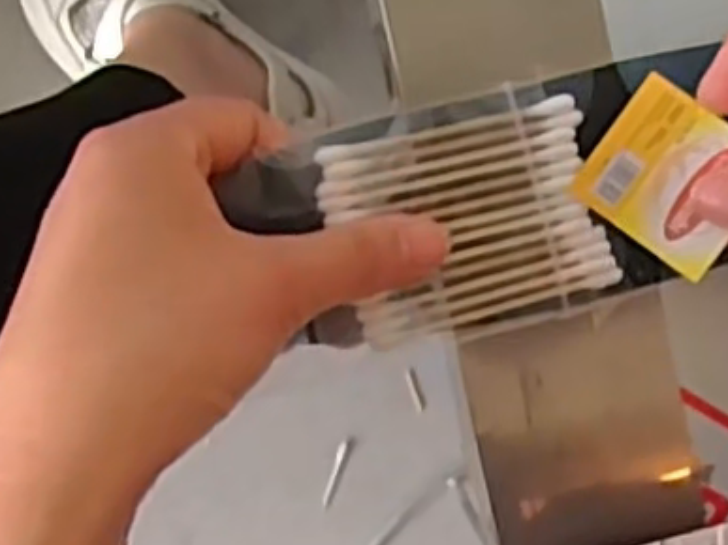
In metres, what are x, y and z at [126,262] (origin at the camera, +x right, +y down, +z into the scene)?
(-0.051, -0.002, 0.245)

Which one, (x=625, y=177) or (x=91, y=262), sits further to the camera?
(x=625, y=177)

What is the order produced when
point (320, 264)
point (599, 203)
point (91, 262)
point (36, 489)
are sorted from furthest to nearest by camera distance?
point (599, 203)
point (320, 264)
point (91, 262)
point (36, 489)

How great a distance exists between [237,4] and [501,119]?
19.31 inches

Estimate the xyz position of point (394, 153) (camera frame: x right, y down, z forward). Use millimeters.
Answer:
(8, -32, 302)

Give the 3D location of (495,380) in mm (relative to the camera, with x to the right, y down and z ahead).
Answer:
(36, 29, 309)

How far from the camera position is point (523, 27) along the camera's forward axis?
301mm

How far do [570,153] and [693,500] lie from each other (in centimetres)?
10.5

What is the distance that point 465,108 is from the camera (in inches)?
11.88

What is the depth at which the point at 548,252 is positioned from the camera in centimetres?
30.2

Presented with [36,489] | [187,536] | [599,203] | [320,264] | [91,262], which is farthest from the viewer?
[187,536]

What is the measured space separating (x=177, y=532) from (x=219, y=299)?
21.17 inches

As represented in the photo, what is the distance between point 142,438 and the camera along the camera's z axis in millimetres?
233

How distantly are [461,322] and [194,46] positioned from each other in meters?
0.335

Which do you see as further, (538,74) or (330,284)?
(538,74)

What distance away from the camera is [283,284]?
0.262m

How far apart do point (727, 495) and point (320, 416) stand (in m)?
0.455

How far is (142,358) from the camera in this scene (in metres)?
0.235

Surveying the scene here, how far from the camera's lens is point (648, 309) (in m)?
0.309

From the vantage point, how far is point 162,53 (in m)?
0.576

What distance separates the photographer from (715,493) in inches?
12.44

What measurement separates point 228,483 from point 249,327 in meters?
0.522

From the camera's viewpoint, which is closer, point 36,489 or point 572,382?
point 36,489
